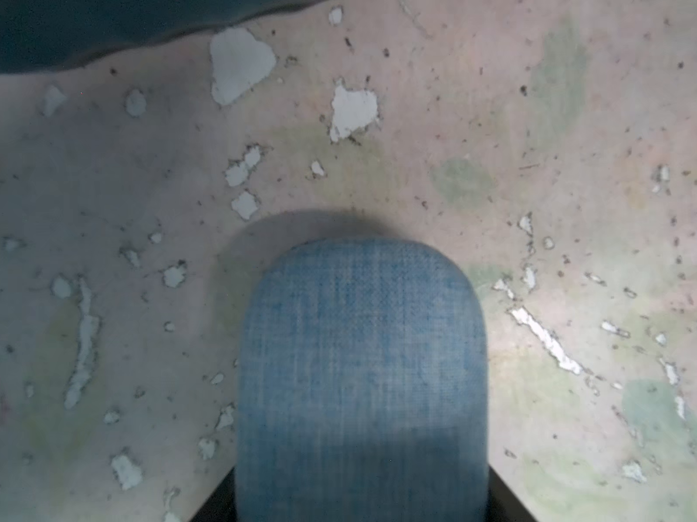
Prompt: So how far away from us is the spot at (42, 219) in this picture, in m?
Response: 0.092

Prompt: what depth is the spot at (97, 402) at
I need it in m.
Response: 0.095

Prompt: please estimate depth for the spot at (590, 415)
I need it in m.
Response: 0.095

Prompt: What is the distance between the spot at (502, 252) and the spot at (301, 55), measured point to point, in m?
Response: 0.082

